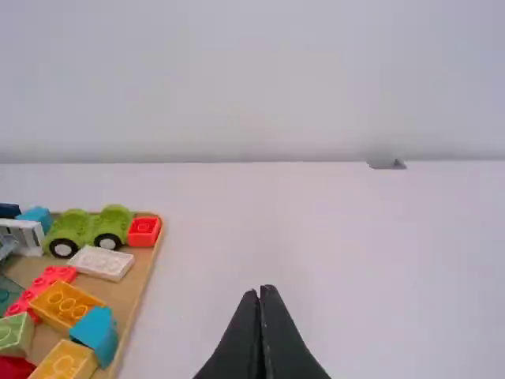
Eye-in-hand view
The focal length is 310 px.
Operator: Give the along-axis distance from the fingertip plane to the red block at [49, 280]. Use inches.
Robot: 7
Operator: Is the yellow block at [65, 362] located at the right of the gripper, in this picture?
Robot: no
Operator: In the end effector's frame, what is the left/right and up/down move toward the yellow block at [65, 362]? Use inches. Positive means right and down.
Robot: -6, 6
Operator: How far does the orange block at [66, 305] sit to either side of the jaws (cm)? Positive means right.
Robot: -18
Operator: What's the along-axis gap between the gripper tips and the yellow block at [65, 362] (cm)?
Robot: 8
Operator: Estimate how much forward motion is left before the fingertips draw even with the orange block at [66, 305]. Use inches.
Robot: 5
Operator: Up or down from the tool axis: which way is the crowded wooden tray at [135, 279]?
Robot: down
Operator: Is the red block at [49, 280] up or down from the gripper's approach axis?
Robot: down
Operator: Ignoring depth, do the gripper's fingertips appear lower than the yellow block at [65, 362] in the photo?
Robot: no
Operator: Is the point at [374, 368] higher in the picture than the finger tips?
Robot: no
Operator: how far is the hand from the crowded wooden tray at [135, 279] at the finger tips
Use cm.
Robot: 28
